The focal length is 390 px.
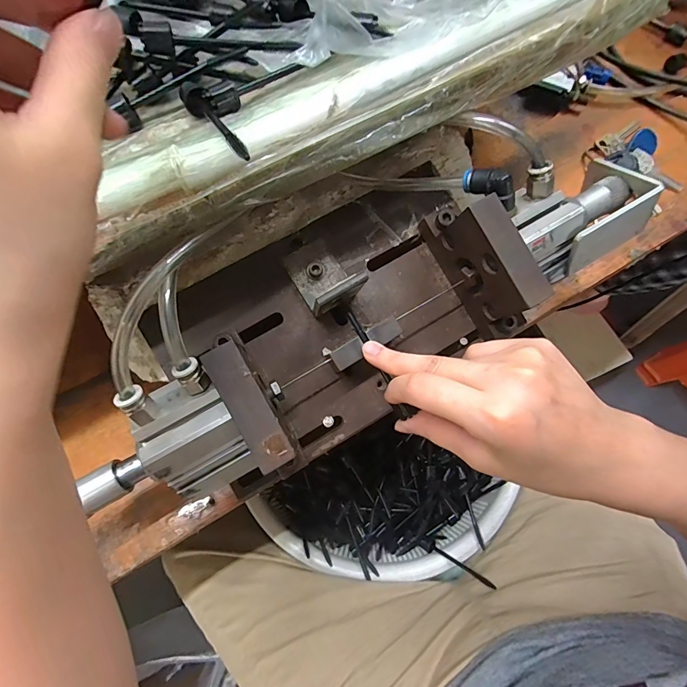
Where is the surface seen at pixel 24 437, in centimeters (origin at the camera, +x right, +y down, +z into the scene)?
(-9.3, 2.7, 11.4)

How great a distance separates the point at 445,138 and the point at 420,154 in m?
0.025

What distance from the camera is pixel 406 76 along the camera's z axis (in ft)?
0.712

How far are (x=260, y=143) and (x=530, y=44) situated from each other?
173 millimetres

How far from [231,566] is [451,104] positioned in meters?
0.458

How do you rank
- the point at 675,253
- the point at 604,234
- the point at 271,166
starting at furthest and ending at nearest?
the point at 675,253, the point at 604,234, the point at 271,166

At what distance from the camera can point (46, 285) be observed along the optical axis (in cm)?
10.9

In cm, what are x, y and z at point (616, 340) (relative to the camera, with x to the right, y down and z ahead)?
(61.4, -0.6, 88.4)

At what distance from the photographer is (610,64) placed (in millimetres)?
416

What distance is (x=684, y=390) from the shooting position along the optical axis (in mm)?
953

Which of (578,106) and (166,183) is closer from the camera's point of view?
(166,183)

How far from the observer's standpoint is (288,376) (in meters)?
0.277

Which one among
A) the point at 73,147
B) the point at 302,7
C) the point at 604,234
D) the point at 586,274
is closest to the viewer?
the point at 73,147

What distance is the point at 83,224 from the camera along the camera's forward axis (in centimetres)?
11.6

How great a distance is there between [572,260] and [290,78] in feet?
0.704

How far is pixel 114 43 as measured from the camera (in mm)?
132

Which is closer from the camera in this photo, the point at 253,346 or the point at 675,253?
the point at 253,346

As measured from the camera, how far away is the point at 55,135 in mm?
107

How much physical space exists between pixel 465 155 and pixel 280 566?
438mm

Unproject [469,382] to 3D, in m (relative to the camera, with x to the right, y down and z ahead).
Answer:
(0.063, 0.020, 0.197)

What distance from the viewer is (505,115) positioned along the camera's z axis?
0.401 meters

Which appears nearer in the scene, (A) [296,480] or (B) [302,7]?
(B) [302,7]
